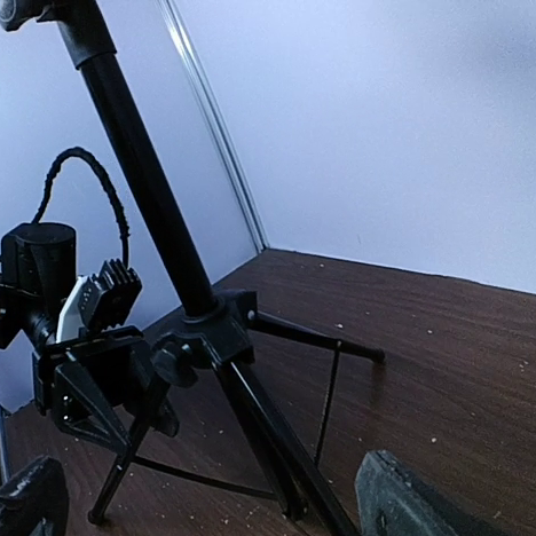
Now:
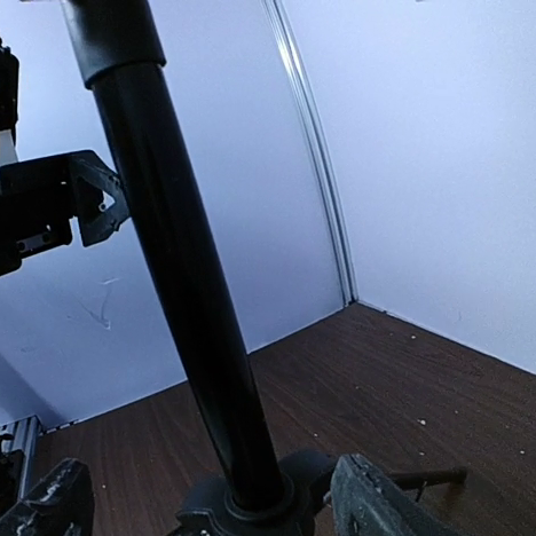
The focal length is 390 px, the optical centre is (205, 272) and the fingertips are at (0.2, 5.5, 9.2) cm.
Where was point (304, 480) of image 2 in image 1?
[230, 297]
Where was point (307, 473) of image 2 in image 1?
[229, 292]
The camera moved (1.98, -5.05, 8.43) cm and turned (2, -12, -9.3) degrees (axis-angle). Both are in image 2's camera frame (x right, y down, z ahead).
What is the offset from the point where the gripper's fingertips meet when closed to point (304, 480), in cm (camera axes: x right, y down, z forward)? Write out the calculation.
Match in image 1: (230, 297)
Lens distortion: too large to triangulate
Depth ~ 12.7 cm
Right of the camera ~ 3.6 cm
Down from the camera ~ 7.7 cm
From the fingertips = (right, down, depth) - fingertips = (3.6, 7.7, 12.7) - (0.2, 5.5, 9.2) = (3.4, 2.2, 3.5) cm
If I closed now, would that point be between the fingertips? no
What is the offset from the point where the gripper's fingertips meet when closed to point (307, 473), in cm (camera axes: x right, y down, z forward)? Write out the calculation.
Match in image 1: (229, 292)
Lens distortion: too large to triangulate
Depth ~ 12.9 cm
Right of the camera ~ 3.8 cm
Down from the camera ~ 7.5 cm
From the fingertips = (right, down, depth) - fingertips = (3.8, 7.5, 12.9) - (0.2, 5.5, 9.2) = (3.6, 2.0, 3.7) cm
If I closed now, would that point be between the fingertips? no
